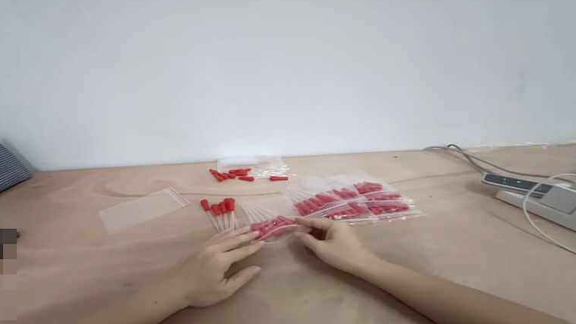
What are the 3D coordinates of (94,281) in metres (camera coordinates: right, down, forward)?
(-0.258, 0.211, 0.281)

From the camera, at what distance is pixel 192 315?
10.00 inches

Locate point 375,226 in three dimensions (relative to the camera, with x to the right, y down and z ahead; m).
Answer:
(0.135, 0.141, 0.427)

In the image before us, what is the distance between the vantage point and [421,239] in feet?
1.332

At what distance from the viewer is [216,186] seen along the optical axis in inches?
21.13

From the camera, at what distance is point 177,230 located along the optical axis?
1.233ft

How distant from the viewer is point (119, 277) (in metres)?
0.288

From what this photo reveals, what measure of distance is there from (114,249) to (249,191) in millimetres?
277

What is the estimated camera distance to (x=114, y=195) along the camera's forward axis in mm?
471

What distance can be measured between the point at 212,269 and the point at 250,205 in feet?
0.666

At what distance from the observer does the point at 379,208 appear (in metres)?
0.472

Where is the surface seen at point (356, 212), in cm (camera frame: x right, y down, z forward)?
(11.3, 11.6, 45.0)

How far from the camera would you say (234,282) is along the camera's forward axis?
0.279 meters

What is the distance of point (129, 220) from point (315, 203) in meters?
0.346

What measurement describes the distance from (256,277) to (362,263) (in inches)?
5.18

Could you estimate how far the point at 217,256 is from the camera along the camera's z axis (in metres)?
0.278
